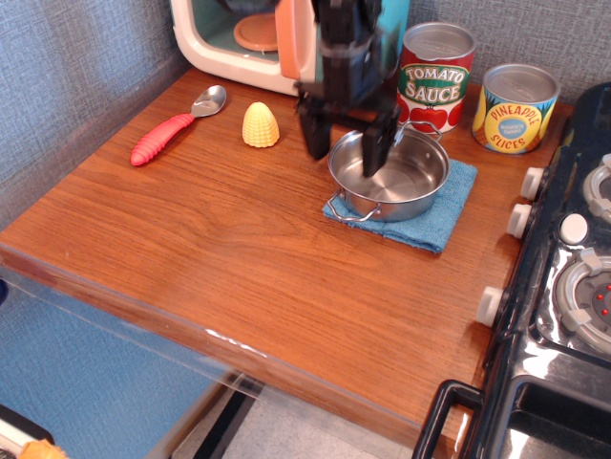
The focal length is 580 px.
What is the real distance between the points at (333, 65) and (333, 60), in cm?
0.4
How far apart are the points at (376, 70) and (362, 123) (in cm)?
4.5
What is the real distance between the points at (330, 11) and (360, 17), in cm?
2.3
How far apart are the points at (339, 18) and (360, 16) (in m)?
0.017
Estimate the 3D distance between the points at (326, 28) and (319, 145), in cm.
11.4
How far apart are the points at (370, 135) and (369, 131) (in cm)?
0.3
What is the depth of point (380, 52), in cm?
46.9
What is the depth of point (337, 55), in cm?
43.4
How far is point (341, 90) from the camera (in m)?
0.459
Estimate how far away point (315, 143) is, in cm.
51.2
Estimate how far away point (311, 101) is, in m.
0.494
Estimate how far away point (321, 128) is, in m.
0.513
